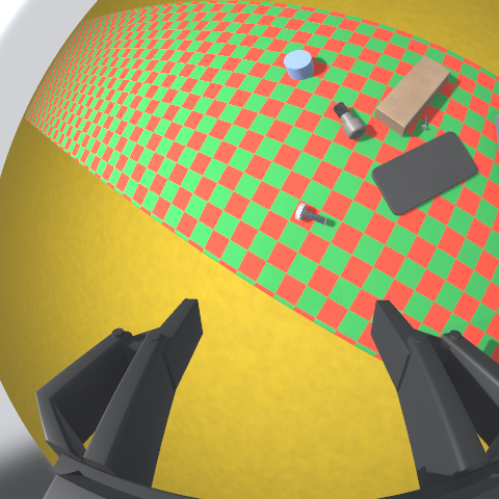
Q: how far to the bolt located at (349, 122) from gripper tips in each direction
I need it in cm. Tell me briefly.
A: About 9 centimeters right, 13 centimeters up and 28 centimeters forward.
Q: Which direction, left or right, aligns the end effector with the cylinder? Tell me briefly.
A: Looks like right.
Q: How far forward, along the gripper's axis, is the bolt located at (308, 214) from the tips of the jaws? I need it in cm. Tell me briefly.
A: 26 centimeters.
